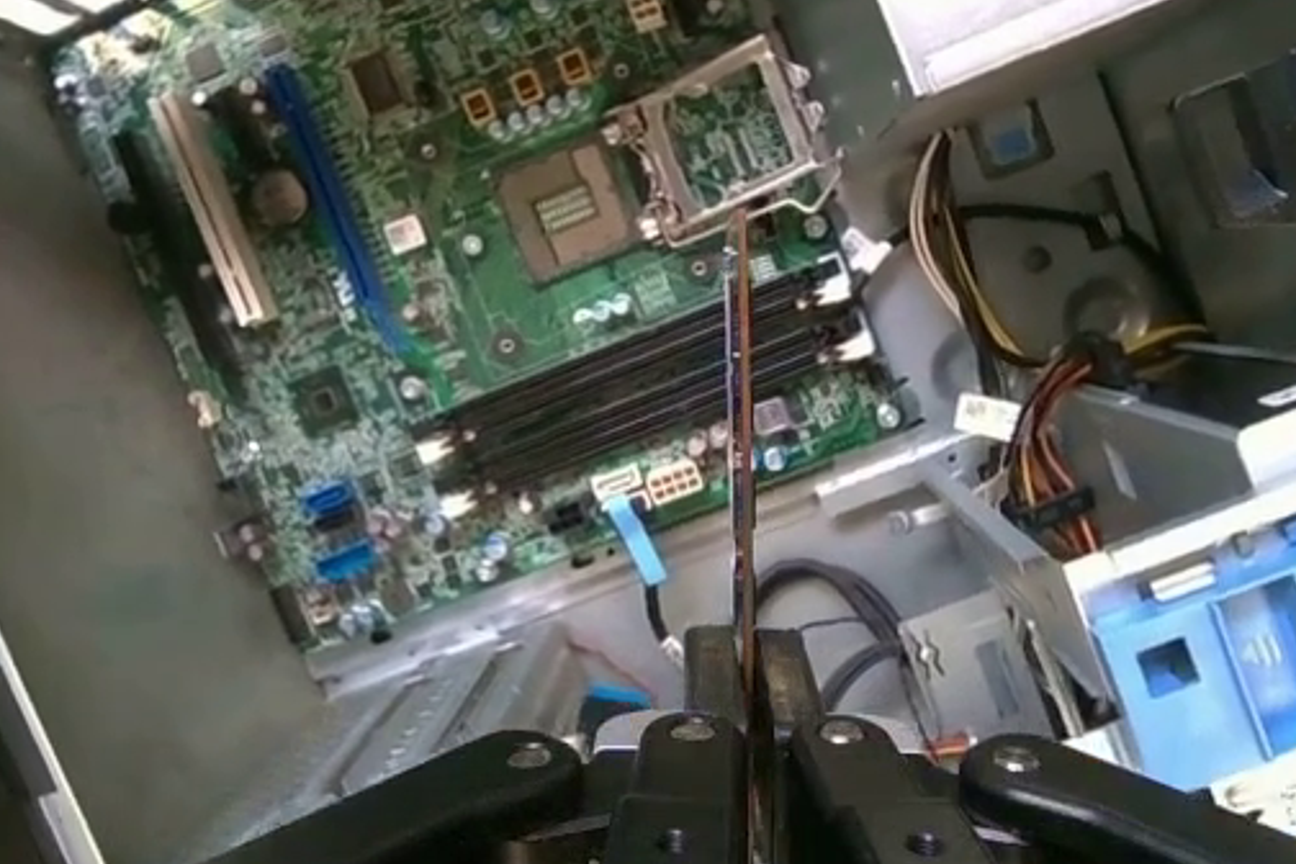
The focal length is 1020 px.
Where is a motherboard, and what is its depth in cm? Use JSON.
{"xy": [423, 181], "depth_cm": 36.7}
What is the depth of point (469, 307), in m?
0.370
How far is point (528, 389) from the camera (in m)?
0.365
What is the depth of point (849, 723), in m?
0.124
